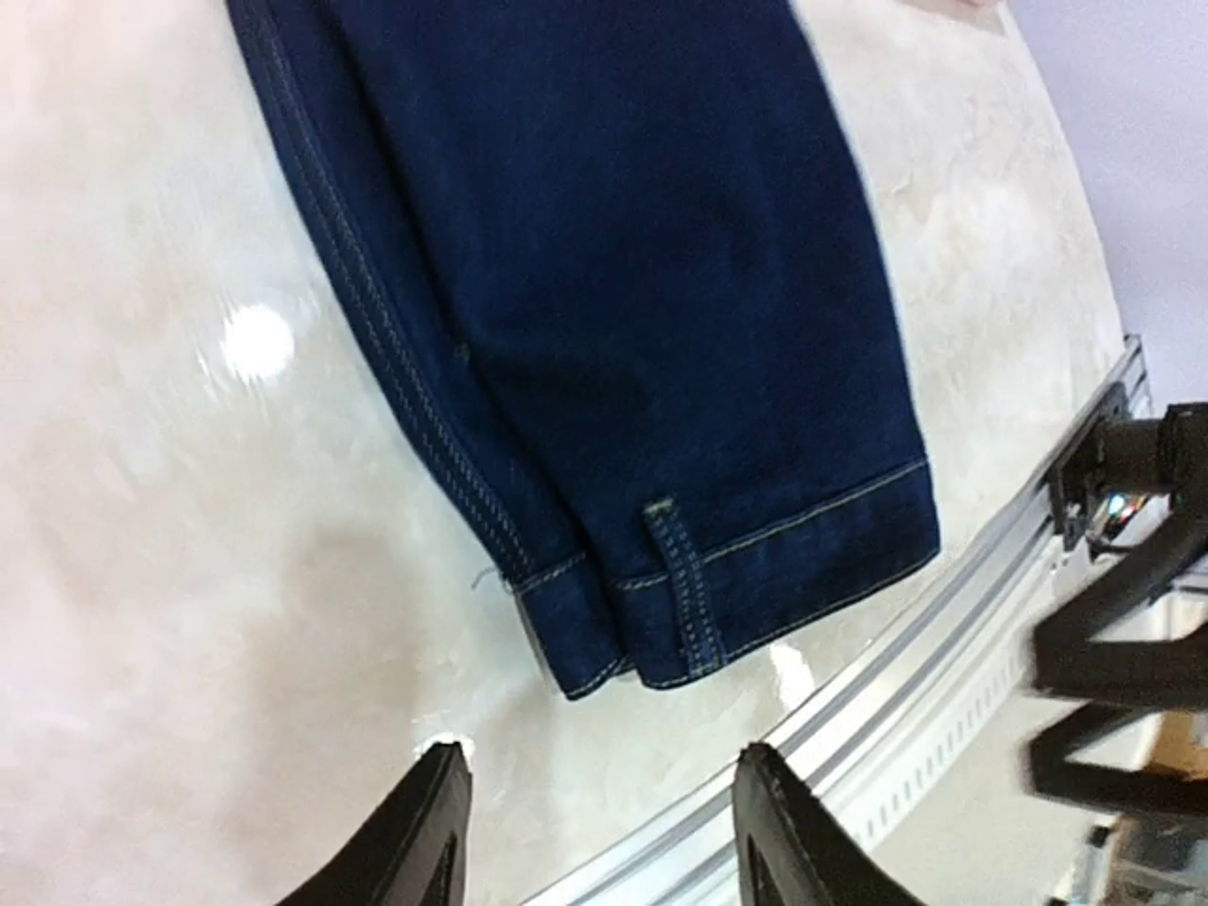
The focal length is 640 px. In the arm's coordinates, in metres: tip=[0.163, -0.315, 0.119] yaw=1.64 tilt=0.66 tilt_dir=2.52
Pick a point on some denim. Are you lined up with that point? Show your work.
Denim: at (589, 221)
Where the gripper would land if lowered vertically: (441, 625)
Error right in the image ≈ 0.041 m
Error up in the image ≈ 0.131 m
Image right, in the arm's axes = (cos(yaw), sin(yaw)) = (cos(1.64), sin(1.64)) = (-0.069, 0.998)
Image up, in the arm's axes = (-sin(yaw), cos(yaw)) = (-0.998, -0.069)
Move = error right × image right + error up × image up = 0.041 × (-0.069, 0.998) + 0.131 × (-0.998, -0.069) = (-0.134, 0.032) m
New position = tip + move = (0.163, -0.315) + (-0.134, 0.032) = (0.029, -0.283) m
Distance to move = √((-0.134)² + 0.032²) = 0.138 m
Lined up (within 0.02 m)? 0.138 ≥ 0.02, so no
